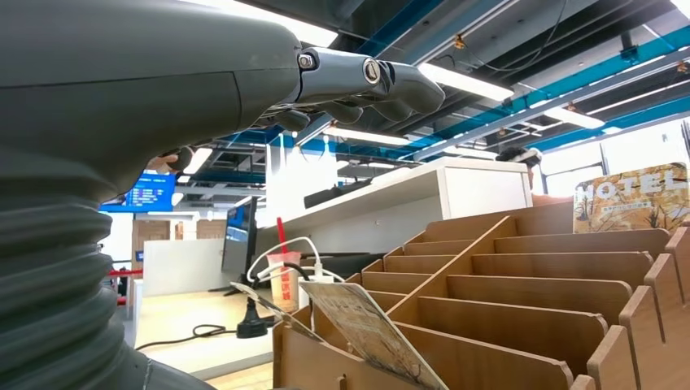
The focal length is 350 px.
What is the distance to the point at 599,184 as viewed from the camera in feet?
0.688

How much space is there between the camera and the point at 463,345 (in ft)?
0.466

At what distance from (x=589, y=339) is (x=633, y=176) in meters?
0.117

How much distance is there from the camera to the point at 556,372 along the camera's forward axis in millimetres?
110

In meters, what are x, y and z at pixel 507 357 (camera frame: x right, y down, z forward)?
(0.058, 0.058, 0.126)

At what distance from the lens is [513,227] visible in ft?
0.834

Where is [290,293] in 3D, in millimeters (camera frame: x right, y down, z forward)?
(-133, 227, 828)

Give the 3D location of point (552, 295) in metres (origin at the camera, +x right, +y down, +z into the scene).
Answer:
(0.094, 0.045, 0.160)

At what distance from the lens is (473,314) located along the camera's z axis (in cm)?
16.9

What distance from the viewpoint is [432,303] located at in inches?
7.52

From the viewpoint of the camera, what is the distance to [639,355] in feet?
0.387

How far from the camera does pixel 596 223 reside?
204 mm

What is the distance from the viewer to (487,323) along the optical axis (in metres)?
0.163
